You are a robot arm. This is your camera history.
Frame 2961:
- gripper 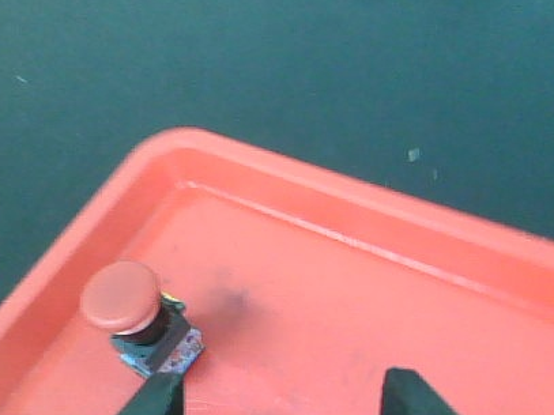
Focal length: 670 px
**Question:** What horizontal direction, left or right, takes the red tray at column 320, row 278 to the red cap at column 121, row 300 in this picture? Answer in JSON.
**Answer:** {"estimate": "left"}

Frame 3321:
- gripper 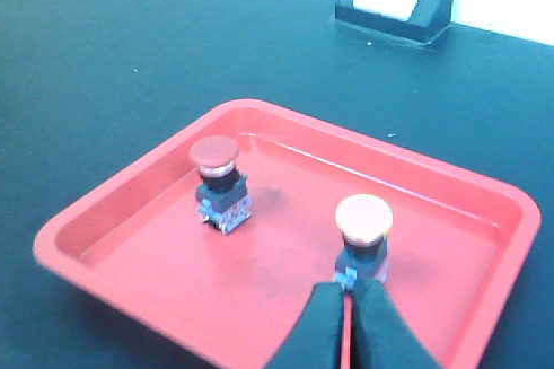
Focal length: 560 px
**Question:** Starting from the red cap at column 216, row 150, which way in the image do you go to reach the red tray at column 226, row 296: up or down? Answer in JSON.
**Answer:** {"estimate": "down"}

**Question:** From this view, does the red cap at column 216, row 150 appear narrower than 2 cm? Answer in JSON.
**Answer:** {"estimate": false}

